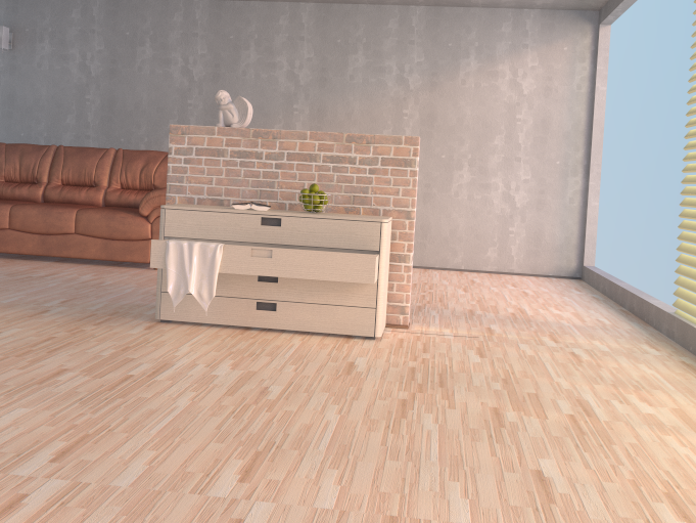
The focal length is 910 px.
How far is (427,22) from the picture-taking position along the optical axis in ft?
27.7

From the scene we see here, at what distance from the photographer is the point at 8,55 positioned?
29.2 feet

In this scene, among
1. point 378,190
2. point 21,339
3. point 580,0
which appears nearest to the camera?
point 21,339

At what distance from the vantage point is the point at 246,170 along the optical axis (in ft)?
16.6

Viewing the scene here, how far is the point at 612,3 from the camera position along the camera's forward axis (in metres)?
7.63

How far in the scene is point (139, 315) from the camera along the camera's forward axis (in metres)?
4.90

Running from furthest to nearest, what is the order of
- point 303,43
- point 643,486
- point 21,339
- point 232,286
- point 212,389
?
1. point 303,43
2. point 232,286
3. point 21,339
4. point 212,389
5. point 643,486

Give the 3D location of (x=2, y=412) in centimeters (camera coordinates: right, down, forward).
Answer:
(-110, 48, 286)

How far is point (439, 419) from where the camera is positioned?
316 cm

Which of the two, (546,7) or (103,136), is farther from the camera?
(103,136)

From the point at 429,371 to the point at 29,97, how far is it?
21.2 ft

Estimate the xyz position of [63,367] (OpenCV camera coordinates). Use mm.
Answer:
(-1115, 417, 3539)

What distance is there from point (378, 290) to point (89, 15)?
18.5ft

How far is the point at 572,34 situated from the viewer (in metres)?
8.34

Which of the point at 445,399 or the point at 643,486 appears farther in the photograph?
the point at 445,399

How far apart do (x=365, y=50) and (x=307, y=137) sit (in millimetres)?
3787

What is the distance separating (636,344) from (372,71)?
14.4ft

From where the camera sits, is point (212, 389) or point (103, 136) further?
point (103, 136)

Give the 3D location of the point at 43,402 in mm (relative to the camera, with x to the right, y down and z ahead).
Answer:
(-1017, 470, 3014)

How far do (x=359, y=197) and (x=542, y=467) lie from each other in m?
2.54

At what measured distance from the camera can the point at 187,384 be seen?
11.2 feet

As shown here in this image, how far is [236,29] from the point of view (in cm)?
864

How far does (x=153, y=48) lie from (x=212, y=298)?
501 centimetres
